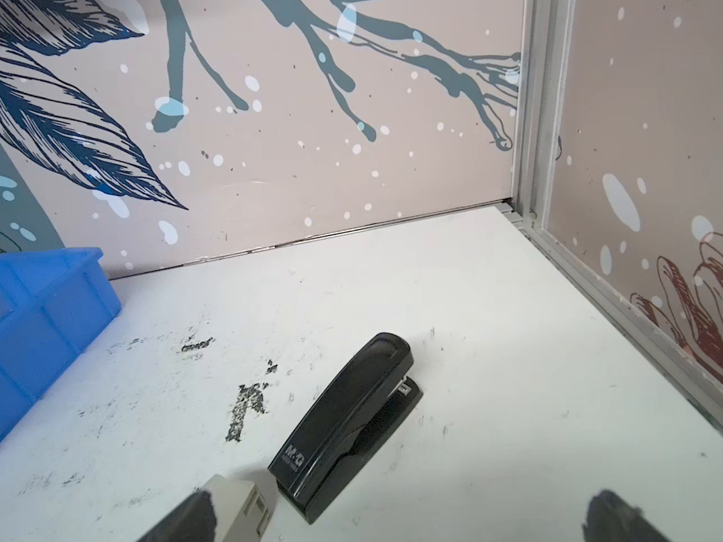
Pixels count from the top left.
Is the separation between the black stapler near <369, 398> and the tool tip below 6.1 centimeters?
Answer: Nope.
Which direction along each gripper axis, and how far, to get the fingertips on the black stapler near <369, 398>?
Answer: Left 1.9 centimeters / down 5.5 centimeters / forward 10.3 centimeters.
